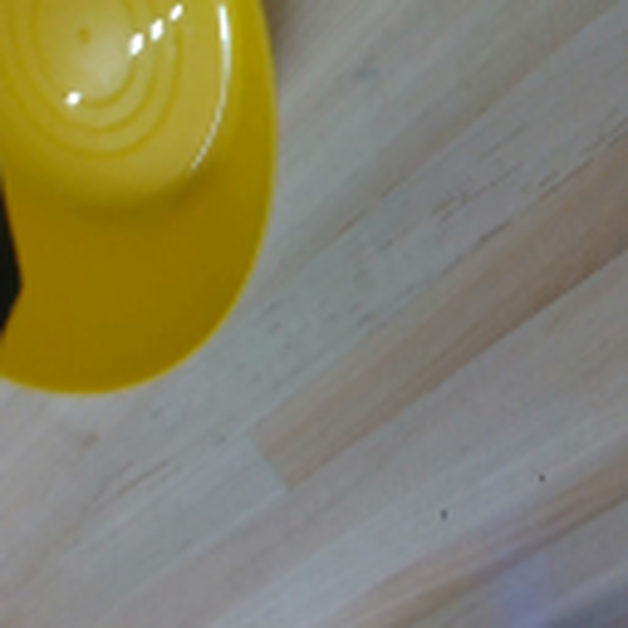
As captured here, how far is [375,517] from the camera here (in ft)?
0.911

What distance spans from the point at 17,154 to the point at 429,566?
0.723 ft

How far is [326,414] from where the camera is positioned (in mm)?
251

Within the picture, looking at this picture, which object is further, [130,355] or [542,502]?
[542,502]

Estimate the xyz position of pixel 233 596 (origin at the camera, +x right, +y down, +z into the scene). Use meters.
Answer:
(-0.040, 0.104, 0.298)

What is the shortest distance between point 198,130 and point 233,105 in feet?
0.048

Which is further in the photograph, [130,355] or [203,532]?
[203,532]

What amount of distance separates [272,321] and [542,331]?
0.104 meters

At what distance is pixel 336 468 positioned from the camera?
26.4cm

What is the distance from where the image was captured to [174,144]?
197 mm

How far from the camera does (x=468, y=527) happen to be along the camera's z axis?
28.1 cm

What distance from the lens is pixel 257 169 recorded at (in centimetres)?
16.9

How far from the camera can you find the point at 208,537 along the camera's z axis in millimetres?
280

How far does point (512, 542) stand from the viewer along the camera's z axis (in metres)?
0.285

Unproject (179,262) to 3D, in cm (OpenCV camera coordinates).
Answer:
(-4.3, -1.2, 19.3)

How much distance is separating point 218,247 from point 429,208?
0.076m

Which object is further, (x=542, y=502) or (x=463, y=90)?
(x=542, y=502)

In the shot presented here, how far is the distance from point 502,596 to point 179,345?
0.668ft

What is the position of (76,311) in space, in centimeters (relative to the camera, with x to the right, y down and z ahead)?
(-7.5, 0.0, 19.2)

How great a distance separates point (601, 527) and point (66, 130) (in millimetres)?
256

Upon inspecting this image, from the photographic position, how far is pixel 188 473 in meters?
0.263
